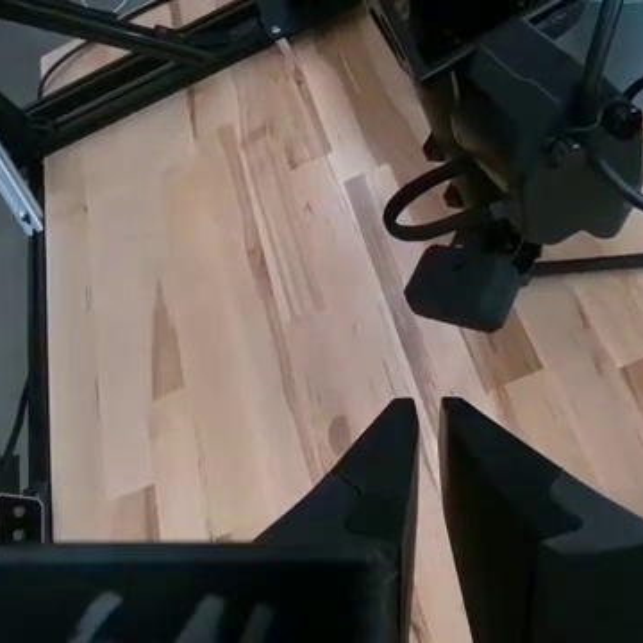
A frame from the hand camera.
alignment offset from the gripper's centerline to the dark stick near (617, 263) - Right by 0.164 m, down by 0.051 m
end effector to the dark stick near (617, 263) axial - 0.312 m
